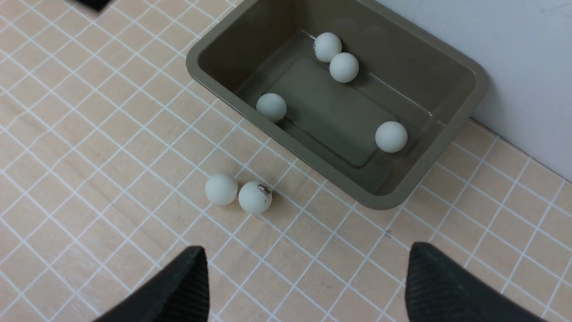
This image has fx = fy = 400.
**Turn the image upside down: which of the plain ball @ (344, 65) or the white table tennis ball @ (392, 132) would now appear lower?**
The plain ball

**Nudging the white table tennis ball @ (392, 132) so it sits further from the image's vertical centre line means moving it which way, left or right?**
Right

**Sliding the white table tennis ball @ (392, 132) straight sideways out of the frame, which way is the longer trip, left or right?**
Left

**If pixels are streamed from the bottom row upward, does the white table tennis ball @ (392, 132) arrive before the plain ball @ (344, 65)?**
Yes

